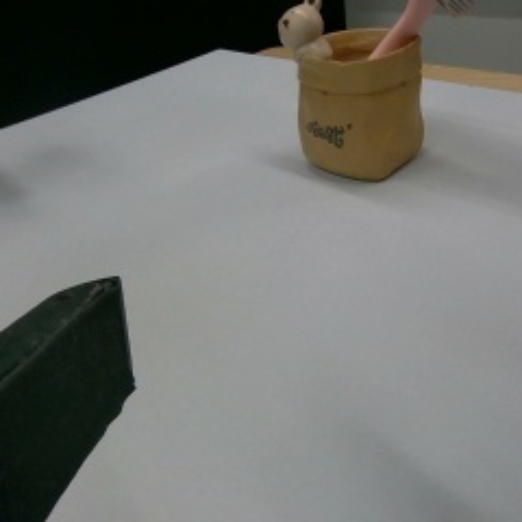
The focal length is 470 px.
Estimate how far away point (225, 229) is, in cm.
29.1
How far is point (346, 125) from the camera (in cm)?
28.6
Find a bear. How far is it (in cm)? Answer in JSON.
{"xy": [301, 25], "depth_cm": 27.6}
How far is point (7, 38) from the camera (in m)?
1.097
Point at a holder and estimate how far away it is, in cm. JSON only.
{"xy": [362, 103], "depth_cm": 27.5}
